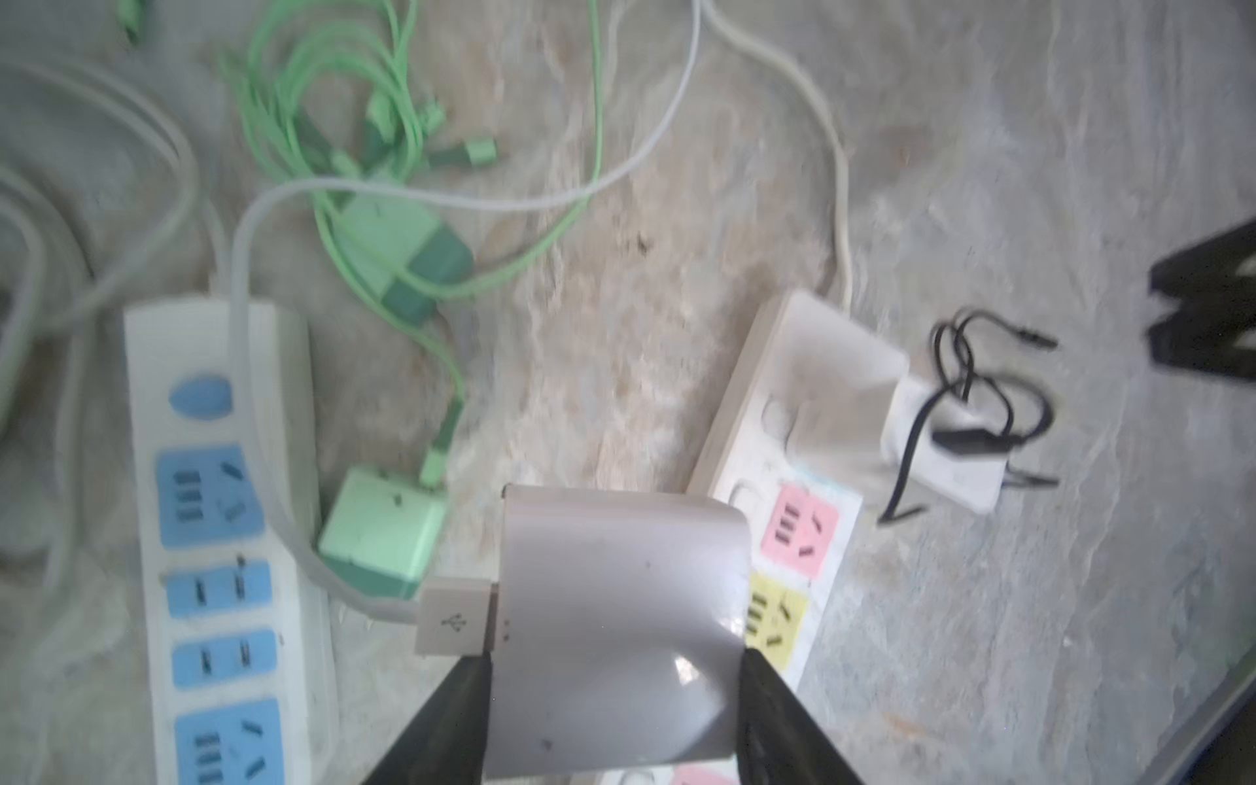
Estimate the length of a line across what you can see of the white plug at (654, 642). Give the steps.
True size ≈ 4.6 cm
Endpoints: (495, 631), (744, 649)
Apparent size = √((744 − 495)² + (649 − 631)²) = 250 px
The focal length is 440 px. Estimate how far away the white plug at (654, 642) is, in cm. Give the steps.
Depth = focal length × true size / apparent size = 440 × 4.6 / 250 = 8.1 cm
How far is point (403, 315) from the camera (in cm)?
18.7
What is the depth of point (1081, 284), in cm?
29.1
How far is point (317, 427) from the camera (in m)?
0.194
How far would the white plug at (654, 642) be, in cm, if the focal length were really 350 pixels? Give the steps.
Depth = focal length × true size / apparent size = 350 × 4.6 / 250 = 6.4 cm
